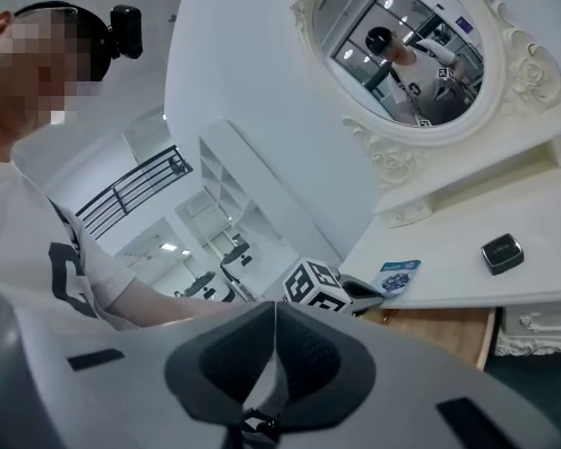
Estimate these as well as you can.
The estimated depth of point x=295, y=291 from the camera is 25.9 cm.
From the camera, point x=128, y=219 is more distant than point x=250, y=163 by 133.9 cm.
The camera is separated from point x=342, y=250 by 116.3 cm.
